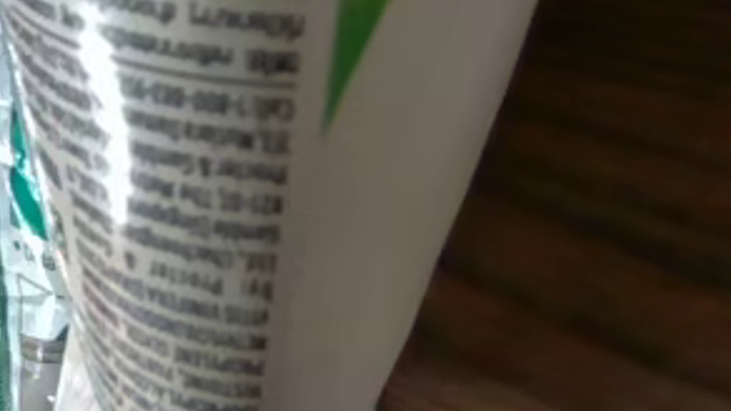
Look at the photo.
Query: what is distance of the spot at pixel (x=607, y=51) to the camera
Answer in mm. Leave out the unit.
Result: 85
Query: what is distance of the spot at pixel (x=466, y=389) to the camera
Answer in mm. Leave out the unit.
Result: 102
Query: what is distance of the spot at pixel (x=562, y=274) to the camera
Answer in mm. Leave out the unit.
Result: 92
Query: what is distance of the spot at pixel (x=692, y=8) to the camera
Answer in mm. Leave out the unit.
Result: 80
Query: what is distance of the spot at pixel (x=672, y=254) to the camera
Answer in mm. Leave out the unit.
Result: 87
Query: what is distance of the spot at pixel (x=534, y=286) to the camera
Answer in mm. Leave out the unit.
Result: 94
